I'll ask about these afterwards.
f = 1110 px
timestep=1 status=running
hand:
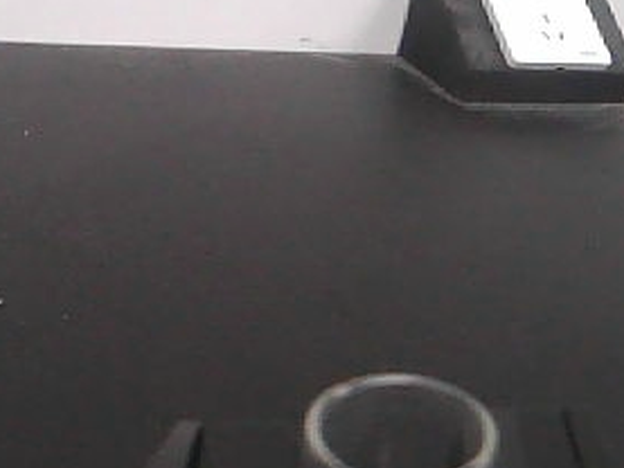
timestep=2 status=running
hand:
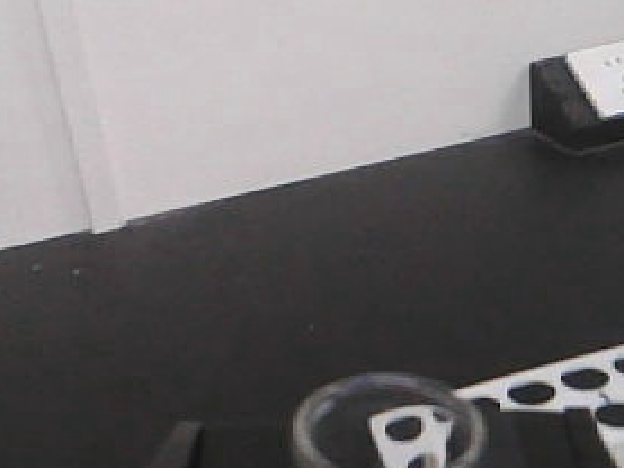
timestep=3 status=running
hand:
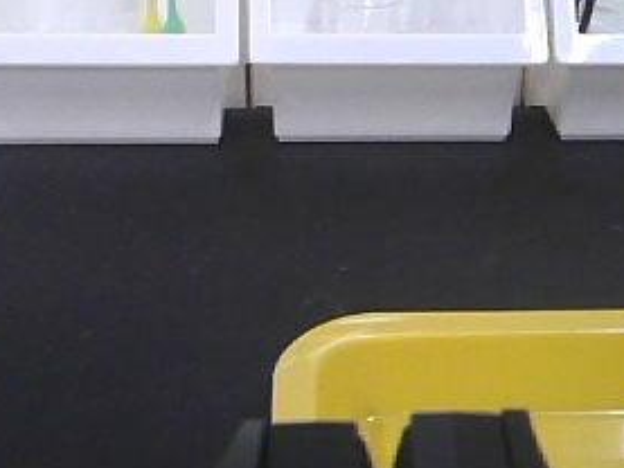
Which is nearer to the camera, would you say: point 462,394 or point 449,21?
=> point 462,394
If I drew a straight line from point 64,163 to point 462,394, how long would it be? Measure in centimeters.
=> about 27.4 centimetres
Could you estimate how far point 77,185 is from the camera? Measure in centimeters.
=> about 55.2 centimetres
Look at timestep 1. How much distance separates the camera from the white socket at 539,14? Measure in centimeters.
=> about 74.0 centimetres
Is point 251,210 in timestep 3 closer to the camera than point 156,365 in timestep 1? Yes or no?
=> no
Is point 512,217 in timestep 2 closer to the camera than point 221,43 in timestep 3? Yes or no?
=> no
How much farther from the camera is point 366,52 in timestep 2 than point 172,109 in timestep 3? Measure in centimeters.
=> 44.6 centimetres
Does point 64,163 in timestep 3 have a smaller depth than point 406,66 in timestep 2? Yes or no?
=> yes
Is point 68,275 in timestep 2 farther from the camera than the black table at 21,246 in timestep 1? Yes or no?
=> yes
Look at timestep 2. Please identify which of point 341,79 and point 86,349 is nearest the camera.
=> point 86,349
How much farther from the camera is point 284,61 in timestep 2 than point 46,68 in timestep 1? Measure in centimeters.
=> 38.0 centimetres
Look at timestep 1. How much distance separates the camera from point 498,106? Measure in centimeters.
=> about 70.6 centimetres
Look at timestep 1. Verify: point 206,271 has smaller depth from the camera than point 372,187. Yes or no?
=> yes
